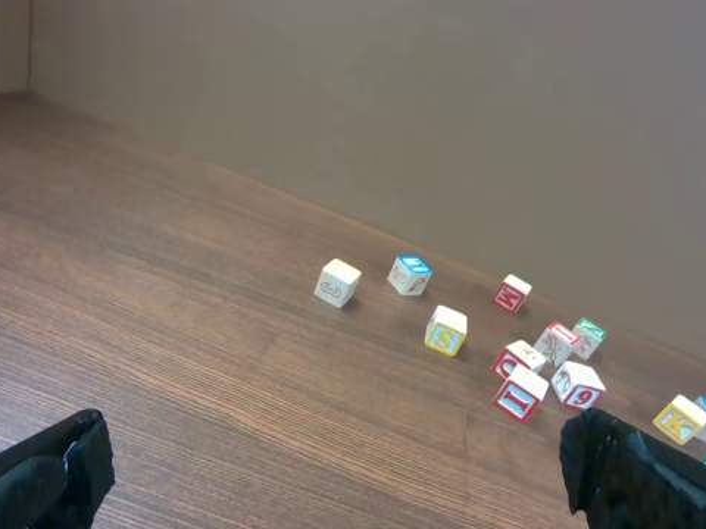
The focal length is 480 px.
How much do the fingers need to go left or right to get in line with the yellow-faced cube at <447, 329>, in inches? Roughly is fine. 4 inches to the right
Going 6 inches along the direction the fingers point: short of the yellow-faced cube at <447, 329> still? Yes
